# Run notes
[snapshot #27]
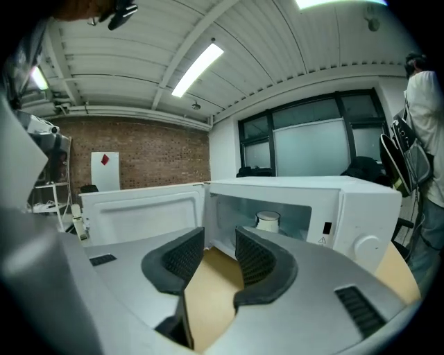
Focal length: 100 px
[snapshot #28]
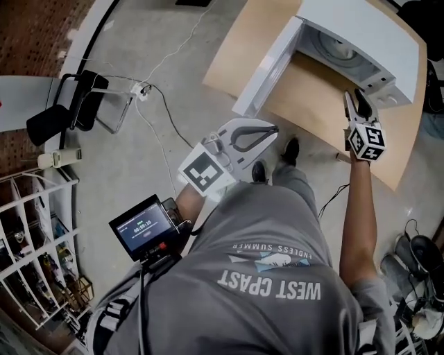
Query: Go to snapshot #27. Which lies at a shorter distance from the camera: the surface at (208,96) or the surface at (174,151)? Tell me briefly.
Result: The surface at (208,96), it seems.
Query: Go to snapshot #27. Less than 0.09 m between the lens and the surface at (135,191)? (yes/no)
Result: no
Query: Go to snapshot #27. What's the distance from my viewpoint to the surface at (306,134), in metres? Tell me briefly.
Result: The camera is 1.87 m from the surface at (306,134).
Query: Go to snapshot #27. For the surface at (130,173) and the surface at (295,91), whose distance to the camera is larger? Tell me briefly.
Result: It would be the surface at (130,173).
